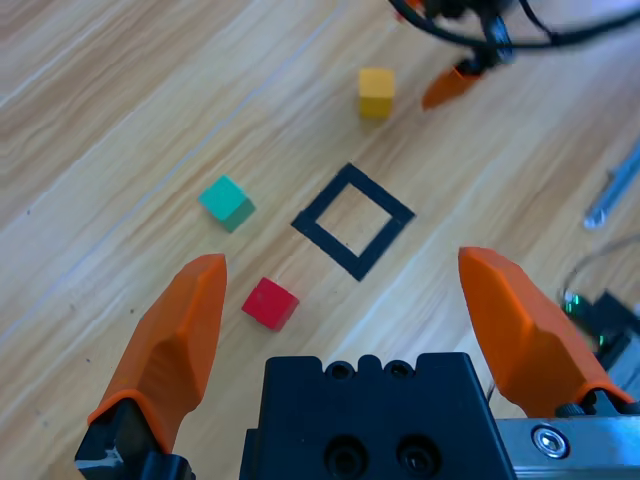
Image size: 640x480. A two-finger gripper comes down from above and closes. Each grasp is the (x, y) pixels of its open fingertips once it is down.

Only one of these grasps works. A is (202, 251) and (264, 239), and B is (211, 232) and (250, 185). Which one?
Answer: B

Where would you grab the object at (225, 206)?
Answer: [[200, 211], [261, 203]]

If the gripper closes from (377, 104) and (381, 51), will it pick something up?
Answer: No

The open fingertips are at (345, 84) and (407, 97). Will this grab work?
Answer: Yes

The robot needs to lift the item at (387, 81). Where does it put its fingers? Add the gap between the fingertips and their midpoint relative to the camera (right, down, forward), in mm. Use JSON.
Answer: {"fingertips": [[350, 98], [399, 100]], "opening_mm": 59, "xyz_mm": [67, -174, 475]}

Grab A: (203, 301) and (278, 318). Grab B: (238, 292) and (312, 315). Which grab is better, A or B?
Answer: B

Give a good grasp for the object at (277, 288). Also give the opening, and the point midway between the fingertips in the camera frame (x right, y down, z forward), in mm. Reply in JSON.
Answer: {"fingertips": [[249, 289], [297, 322]], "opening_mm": 62, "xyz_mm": [-48, 66, 414]}

